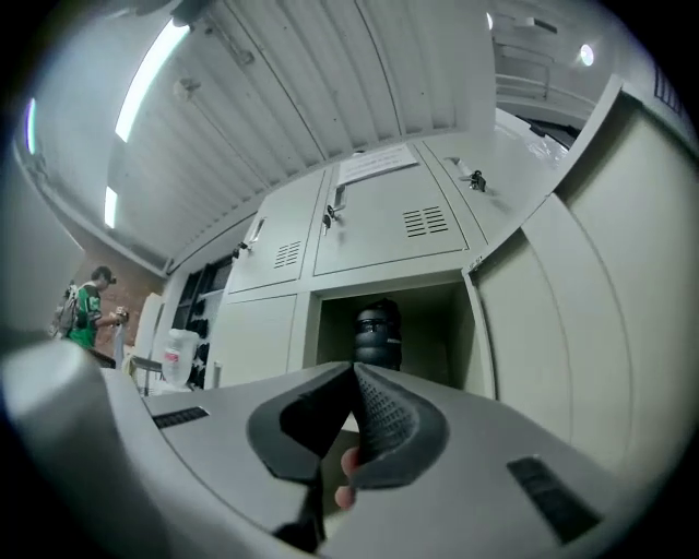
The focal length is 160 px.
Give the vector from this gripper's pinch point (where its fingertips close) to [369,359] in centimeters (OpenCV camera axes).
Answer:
(3.7, 8.2, 15.8)

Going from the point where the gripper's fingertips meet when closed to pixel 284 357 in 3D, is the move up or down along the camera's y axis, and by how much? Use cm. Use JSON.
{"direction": "down", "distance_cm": 7.6}

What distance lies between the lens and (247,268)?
416 millimetres

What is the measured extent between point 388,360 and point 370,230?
0.235 m

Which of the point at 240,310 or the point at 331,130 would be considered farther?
the point at 331,130

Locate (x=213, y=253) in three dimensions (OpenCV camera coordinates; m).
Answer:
(-2.330, -0.447, 2.286)

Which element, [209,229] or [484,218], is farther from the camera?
[209,229]

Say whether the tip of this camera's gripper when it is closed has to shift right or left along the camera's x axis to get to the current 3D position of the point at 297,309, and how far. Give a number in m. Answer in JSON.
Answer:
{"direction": "left", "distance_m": 0.090}

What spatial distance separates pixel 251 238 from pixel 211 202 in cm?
224.1

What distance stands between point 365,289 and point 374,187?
26.0 centimetres

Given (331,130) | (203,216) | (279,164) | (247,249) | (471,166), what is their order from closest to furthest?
(471,166)
(247,249)
(331,130)
(279,164)
(203,216)

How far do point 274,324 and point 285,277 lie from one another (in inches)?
3.90

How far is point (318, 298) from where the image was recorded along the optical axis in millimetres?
297

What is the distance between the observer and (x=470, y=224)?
23.2 cm

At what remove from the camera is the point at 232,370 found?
0.914 feet

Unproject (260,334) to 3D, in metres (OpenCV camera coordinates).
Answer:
(-0.180, 0.106, 0.291)

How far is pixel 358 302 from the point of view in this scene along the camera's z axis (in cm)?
32.4

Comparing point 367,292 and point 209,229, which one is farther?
point 209,229

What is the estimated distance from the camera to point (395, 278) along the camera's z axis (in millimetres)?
242

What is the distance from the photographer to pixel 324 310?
0.993 ft

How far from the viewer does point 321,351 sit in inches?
10.85

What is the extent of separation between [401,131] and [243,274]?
1734mm

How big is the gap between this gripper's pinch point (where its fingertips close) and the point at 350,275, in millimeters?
179

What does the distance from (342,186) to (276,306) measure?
35.0 centimetres

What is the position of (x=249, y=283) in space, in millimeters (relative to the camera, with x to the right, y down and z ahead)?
(-259, 7, 378)

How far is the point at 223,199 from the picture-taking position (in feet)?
5.673

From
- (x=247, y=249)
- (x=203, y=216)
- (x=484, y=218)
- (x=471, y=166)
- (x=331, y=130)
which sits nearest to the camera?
(x=484, y=218)
